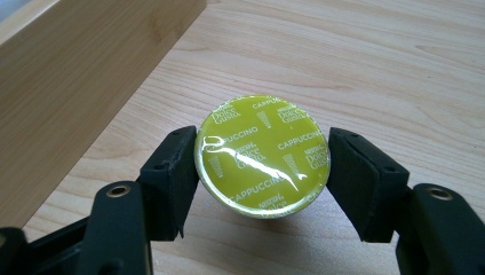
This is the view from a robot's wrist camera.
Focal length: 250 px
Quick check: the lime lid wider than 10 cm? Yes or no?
No
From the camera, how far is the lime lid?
8.3 cm
